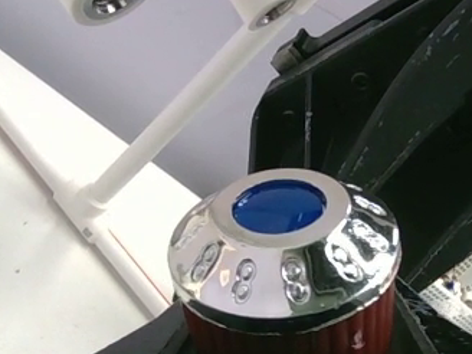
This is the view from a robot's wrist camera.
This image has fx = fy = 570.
The white pipe at (245,43): how far in front of the fingers, along the direction the hand points, in cm? Roughly is fine. Don't use digits. Thirty-three centimetres.
how much left or right till im lined up with the white pipe at (245,43)
[cm] Roughly is fine. Don't use digits. Five centimetres to the left.
